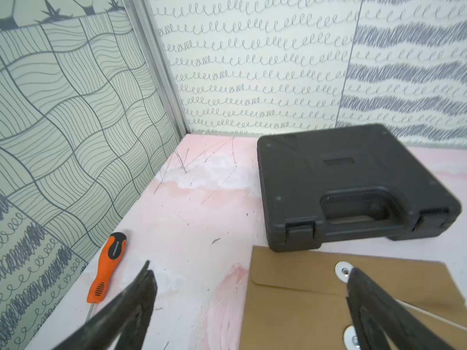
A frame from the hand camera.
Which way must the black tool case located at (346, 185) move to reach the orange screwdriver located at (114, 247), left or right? left
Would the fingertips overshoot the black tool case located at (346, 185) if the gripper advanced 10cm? no
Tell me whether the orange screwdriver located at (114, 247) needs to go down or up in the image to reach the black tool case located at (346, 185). up
